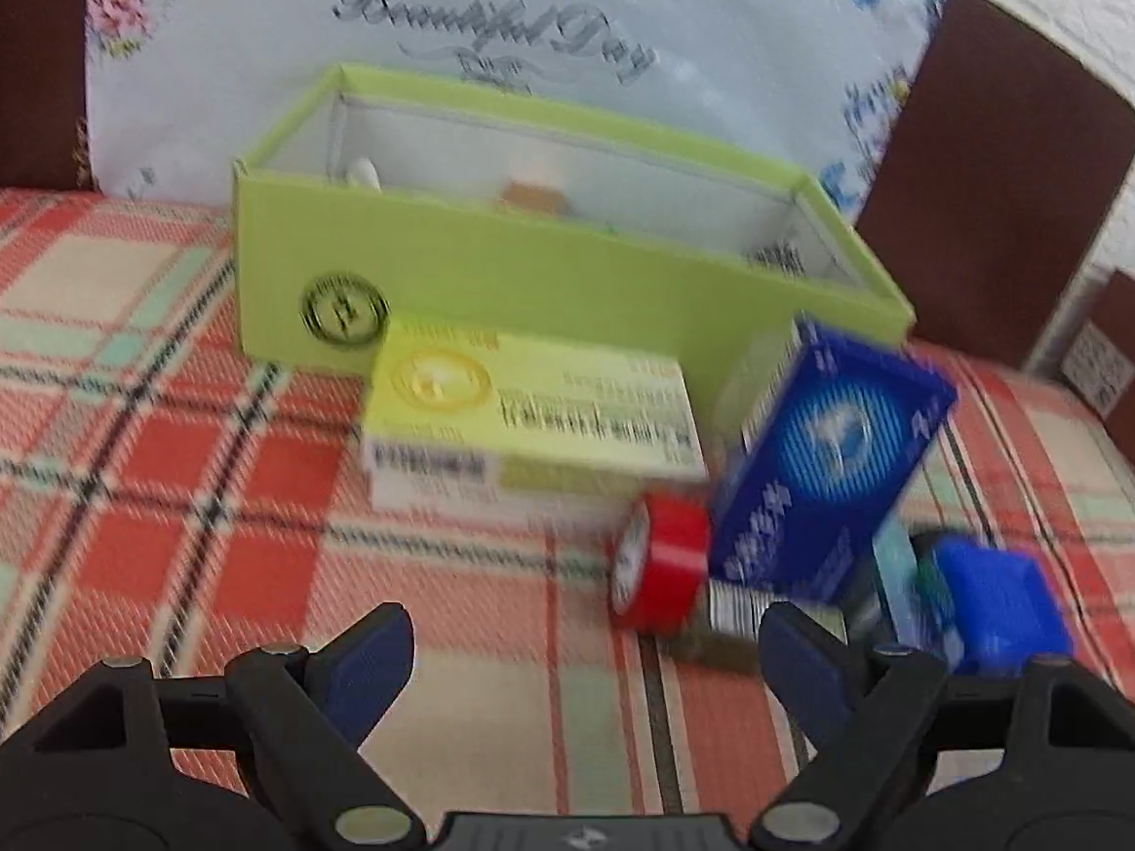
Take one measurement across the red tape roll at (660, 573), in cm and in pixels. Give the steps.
Actual size ≈ 4.6 cm
Edge pixels: (656, 634), (664, 491)
Size in the image = sqrt((664 - 656)^2 + (634 - 491)^2) = 143 px
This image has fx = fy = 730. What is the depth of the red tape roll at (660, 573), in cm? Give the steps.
Depth = focal length * actual size / size in the image = 730 * 4.6 / 143 = 23.5 cm
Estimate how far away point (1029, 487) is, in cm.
37.9
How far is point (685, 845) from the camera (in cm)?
5.7
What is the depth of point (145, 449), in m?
0.237
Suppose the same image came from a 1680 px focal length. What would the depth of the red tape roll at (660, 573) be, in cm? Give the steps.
Depth = focal length * actual size / size in the image = 1680 * 4.6 / 143 = 54.0 cm
